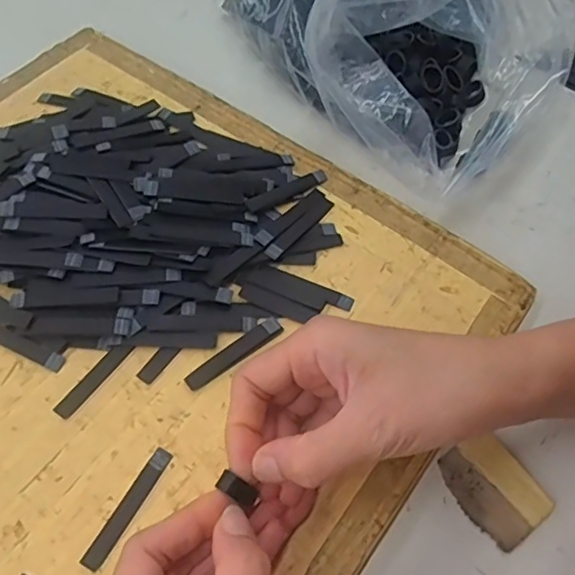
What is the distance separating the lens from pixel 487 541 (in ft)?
0.94

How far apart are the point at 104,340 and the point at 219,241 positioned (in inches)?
3.37

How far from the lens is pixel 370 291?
0.34m

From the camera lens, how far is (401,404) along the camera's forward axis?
9.18 inches

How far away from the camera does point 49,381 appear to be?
31.2 centimetres

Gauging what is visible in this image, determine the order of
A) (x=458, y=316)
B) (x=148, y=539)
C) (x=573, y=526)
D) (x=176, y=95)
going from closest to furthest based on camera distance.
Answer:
(x=148, y=539)
(x=573, y=526)
(x=458, y=316)
(x=176, y=95)

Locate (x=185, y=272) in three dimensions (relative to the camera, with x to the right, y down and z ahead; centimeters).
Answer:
(-5.9, -0.9, 33.4)

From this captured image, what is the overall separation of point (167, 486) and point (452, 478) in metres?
0.15

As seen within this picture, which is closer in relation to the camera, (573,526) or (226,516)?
(226,516)

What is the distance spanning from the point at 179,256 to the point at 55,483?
0.13m

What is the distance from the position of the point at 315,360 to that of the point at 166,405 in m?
0.10

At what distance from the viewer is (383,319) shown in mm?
332

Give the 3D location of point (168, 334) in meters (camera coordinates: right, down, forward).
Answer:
(-0.066, 0.026, 0.323)

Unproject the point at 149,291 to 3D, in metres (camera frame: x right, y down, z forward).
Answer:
(-0.078, 0.002, 0.329)

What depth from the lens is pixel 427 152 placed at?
0.38 metres

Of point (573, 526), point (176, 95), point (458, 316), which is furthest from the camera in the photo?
point (176, 95)

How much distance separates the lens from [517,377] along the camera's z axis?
0.24 metres

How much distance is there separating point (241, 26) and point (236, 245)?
21.7 centimetres

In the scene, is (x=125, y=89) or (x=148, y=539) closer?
(x=148, y=539)

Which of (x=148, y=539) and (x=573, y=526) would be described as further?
(x=573, y=526)

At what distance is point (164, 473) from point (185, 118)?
0.786 feet

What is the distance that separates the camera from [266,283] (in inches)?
13.47

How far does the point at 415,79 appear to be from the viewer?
40.5 cm
